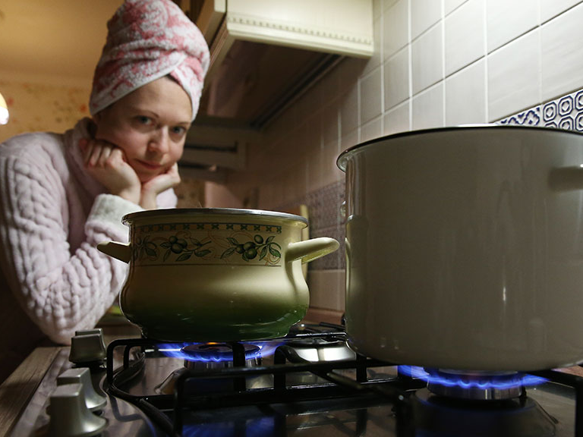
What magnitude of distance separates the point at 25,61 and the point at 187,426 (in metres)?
3.99

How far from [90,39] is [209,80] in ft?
6.92

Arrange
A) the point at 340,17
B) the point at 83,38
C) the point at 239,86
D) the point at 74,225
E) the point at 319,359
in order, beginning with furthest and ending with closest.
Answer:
the point at 83,38, the point at 239,86, the point at 340,17, the point at 74,225, the point at 319,359

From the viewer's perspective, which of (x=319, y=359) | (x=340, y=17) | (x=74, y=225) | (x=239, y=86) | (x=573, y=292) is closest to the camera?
(x=573, y=292)

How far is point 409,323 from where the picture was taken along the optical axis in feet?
1.02

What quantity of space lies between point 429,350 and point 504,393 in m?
0.09

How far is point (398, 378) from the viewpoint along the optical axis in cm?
45

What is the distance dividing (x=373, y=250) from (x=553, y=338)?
0.39ft

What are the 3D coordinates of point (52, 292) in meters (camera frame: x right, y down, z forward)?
(-0.38, 0.12, 0.84)

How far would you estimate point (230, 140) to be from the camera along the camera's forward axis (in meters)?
2.15

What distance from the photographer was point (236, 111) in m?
2.12

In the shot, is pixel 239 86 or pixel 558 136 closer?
pixel 558 136

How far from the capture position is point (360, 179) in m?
0.36

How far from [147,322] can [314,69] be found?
1211mm

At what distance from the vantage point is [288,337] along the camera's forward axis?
55 centimetres

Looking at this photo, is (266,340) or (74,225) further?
(74,225)

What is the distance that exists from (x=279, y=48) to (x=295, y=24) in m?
0.24

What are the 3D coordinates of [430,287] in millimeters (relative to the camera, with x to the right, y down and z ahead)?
(82, 41, 305)

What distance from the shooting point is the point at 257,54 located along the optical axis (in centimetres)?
149

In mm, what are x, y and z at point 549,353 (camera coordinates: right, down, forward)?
(149, 78, 295)

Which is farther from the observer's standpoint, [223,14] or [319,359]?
[223,14]

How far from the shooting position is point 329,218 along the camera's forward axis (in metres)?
1.48

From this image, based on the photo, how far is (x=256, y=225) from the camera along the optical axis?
45cm
